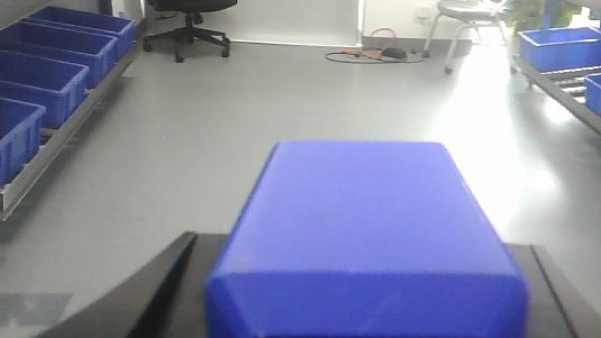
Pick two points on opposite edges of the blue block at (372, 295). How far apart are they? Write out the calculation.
Actual size: about 4.2 cm
Opposite edges: (207, 295), (527, 295)
Apparent size = 527 - 207 = 320 px
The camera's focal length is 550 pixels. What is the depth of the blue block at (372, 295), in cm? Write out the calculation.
Distance = focal length * actual size / apparent size = 550 * 4.2 / 320 = 7.2 cm
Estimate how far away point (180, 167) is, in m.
2.37
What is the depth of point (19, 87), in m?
2.12
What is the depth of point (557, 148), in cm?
281.4
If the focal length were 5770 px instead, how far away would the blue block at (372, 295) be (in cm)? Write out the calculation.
Distance = focal length * actual size / apparent size = 5770 * 4.2 / 320 = 75.7 cm
